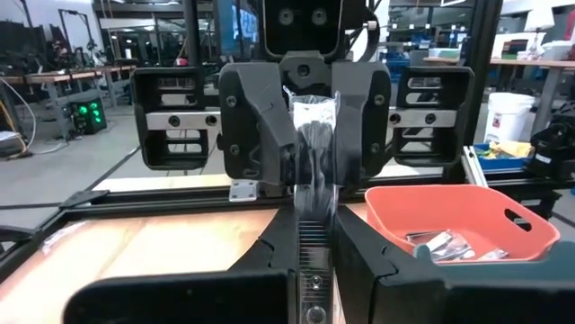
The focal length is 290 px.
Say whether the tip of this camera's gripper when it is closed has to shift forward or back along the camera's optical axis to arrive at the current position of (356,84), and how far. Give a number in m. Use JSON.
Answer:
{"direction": "forward", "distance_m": 0.029}

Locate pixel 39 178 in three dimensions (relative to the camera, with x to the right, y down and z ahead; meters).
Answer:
(-2.421, 0.134, 2.776)

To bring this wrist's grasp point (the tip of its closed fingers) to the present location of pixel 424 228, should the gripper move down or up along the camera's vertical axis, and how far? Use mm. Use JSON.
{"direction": "down", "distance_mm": 83}

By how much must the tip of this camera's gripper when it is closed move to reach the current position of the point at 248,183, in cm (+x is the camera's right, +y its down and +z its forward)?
(-9.4, 1.8, 48.1)

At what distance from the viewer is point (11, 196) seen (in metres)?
2.441

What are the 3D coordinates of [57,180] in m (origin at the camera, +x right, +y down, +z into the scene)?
(-2.202, 0.149, 2.731)

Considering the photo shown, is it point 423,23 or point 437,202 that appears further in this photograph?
point 423,23

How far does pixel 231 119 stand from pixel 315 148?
2.42 inches

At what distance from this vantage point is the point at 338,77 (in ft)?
0.459

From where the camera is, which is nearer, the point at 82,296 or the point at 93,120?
the point at 82,296

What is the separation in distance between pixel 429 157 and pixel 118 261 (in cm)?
42.4

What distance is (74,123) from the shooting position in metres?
4.139

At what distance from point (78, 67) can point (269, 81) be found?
18.067 feet

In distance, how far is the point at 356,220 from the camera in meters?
0.092

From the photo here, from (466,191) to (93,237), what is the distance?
590mm

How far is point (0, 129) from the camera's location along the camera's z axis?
3.518 meters

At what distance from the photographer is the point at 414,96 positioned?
0.168m

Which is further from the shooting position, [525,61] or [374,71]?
[525,61]

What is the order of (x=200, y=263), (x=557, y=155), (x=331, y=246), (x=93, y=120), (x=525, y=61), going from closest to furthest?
(x=331, y=246)
(x=200, y=263)
(x=557, y=155)
(x=525, y=61)
(x=93, y=120)

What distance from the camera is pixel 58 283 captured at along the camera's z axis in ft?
1.202

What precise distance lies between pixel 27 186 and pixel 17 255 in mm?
2983

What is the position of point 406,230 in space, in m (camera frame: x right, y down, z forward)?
(0.188, 0.106, 0.468)

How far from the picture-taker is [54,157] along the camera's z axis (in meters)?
3.343

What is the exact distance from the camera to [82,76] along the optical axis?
4198mm

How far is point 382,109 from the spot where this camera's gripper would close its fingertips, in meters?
0.071

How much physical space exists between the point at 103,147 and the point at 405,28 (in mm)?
4748

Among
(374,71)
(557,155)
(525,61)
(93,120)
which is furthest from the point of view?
(93,120)
